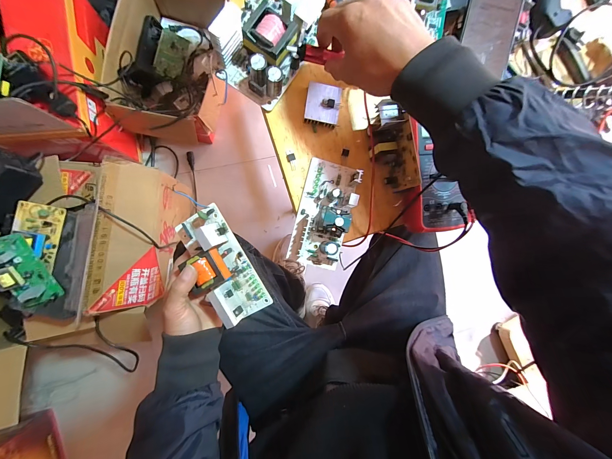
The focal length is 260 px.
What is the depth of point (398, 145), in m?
0.331
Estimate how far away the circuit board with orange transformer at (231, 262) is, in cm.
35.3
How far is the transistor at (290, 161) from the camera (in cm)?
36.2
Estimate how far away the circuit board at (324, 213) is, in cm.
34.5
